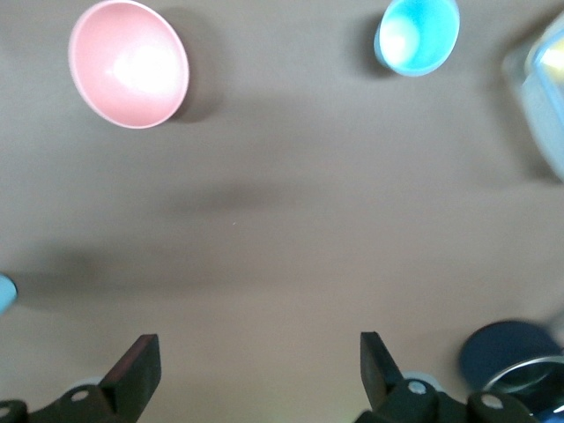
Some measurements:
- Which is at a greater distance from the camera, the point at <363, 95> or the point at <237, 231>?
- Between the point at <363, 95> and the point at <237, 231>, the one lying at greater depth is the point at <237, 231>.
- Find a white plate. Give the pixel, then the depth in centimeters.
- I'd need a view that shows the white plate, and this one doesn't.
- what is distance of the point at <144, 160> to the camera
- Looking through the camera, the point at <144, 160> is about 47.9 cm away.
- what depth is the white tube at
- This image doesn't seem to have a white tube in it.
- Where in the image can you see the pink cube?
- I can't spot any pink cube.
